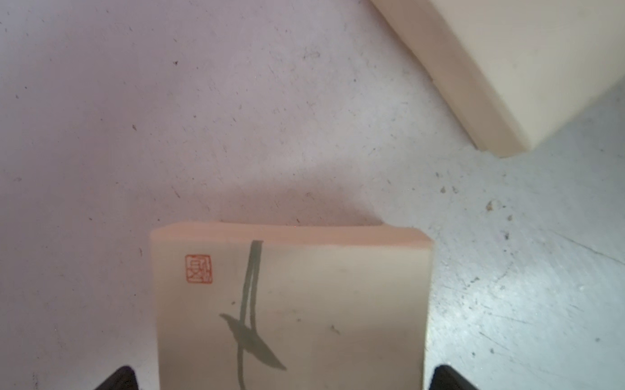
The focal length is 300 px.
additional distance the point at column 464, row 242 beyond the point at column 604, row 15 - 1.4 inches
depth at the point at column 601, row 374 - 5.3 inches
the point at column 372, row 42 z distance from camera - 5.4 inches
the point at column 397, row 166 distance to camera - 5.4 inches
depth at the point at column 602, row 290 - 5.3 inches
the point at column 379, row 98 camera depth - 5.4 inches
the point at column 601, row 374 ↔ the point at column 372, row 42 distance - 6.4 inches
